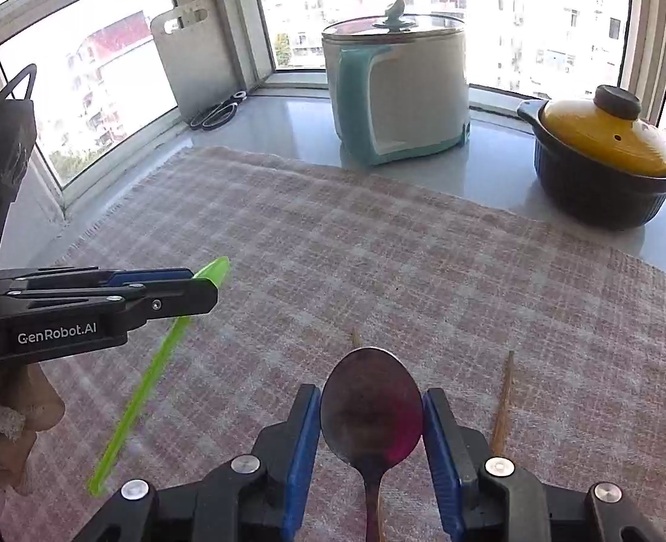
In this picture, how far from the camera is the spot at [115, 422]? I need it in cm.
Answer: 24.1
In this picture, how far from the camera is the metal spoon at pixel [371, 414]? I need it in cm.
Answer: 11.0
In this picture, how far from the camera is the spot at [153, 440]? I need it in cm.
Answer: 22.7
